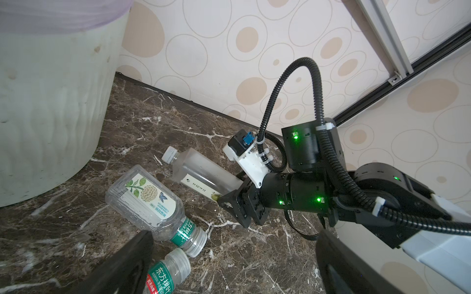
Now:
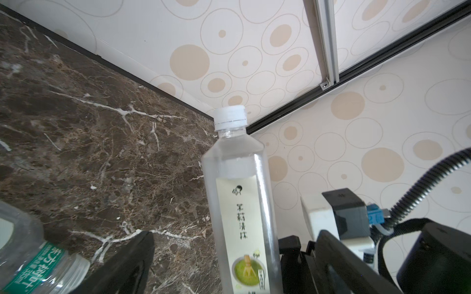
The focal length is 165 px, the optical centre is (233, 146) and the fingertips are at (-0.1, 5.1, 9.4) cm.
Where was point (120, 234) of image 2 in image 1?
[218, 221]
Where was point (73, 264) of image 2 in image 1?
[200, 233]
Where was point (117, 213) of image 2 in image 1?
[214, 207]
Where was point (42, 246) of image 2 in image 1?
[185, 218]
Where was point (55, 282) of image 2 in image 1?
[192, 240]
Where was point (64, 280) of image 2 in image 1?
[196, 240]
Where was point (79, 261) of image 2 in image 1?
[202, 231]
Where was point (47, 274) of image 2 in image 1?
[189, 235]
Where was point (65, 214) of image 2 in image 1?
[188, 204]
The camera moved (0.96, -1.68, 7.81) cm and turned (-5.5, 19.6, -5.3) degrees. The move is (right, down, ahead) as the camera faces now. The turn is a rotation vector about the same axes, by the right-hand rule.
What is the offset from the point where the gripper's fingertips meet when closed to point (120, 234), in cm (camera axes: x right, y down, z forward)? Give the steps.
Same point in image 1: (218, 221)
Lens distortion: small
Without the rotation = (218, 221) rotated by (5.5, -19.6, 5.3) degrees = (152, 205)
Disparity in x = 152 - 120 = 32 px
Pixels from centre = 152 - 233 = -81 px
Depth = (focal length * move right - pixels from centre * move ahead) / disparity = (165 * 0.96 - (-81) * 7.81) / 32 = (158.4 - (-632.61)) / 32 = 791.01 / 32 = 24.7 cm
Right of the camera: about -17.0 cm
Down from the camera: about 12.3 cm
Offset = (right, down, depth) - fingertips = (-17.0, 12.3, 24.7) - (-0.1, 5.1, 9.4) = (-16.9, 7.2, 15.3) cm
Is that point where the fingertips would close? no
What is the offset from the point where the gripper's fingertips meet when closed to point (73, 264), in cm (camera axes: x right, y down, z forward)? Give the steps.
Same point in image 1: (200, 233)
Lens distortion: small
Without the rotation = (200, 233) rotated by (5.5, -19.6, 5.3) degrees = (129, 218)
Disparity in x = 129 - 73 = 56 px
Pixels from centre = 129 - 233 = -104 px
Depth = (focal length * move right - pixels from centre * move ahead) / disparity = (165 * 0.96 - (-104) * 7.81) / 56 = (158.4 - (-812.24)) / 56 = 970.64 / 56 = 17.3 cm
Right of the camera: about -16.9 cm
Down from the camera: about 11.7 cm
Offset = (right, down, depth) - fingertips = (-16.9, 11.7, 17.3) - (-0.1, 5.1, 9.4) = (-16.8, 6.6, 7.9) cm
Is that point where the fingertips would close? no
